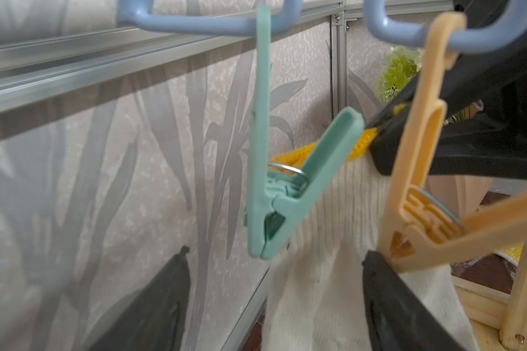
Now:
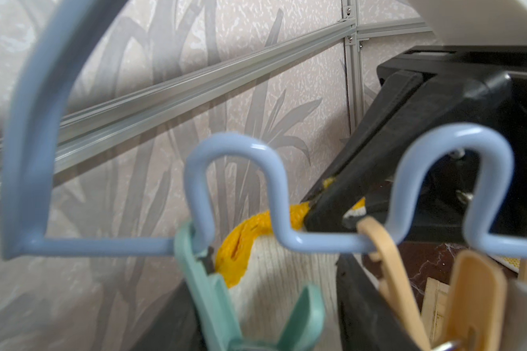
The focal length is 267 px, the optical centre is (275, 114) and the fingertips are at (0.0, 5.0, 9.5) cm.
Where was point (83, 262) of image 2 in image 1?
[10, 258]
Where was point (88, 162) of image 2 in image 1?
[23, 118]
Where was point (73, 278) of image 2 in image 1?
out of view
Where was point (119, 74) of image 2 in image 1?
[67, 8]
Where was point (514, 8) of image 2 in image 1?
out of view
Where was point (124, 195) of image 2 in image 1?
[74, 170]
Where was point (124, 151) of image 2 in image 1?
[74, 112]
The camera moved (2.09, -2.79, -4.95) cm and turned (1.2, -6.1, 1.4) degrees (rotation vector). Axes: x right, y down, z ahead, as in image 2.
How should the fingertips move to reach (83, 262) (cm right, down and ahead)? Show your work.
Match in image 1: (10, 258)
Lens distortion: small
With the camera's turn undone = (10, 258) rotated by (-1.2, 6.1, -1.4) degrees = (62, 257)
Disparity in x = 62 - 83 = -21 px
Pixels from centre = 62 - 275 = -213 px
Depth = (focal length * move right - pixels from centre * move ahead) / disparity = (267 * 2.09 - (-213) * (-4.95)) / (-21) = (558.03 - 1054.35) / (-21) = -496.32 / (-21) = 23.6 cm
Right of the camera: about -17.0 cm
Down from the camera: about 12.2 cm
From the fingertips = (right, down, depth) - fingertips = (-17.0, 12.2, 23.6) - (0.0, 5.0, 9.5) = (-17.0, 7.2, 14.1) cm
If I closed now, would that point be between the fingertips? no
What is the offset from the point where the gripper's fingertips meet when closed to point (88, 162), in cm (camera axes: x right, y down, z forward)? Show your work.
Match in image 1: (23, 118)
Lens distortion: small, but non-square pixels can throw off triangulation
Depth by eye: about 24.1 cm
Right of the camera: about -16.9 cm
Down from the camera: about 4.0 cm
From the fingertips = (right, down, depth) - fingertips = (-16.9, 4.0, 24.1) - (0.0, 5.0, 9.5) = (-16.9, -1.0, 14.6) cm
If I closed now, would that point be between the fingertips? no
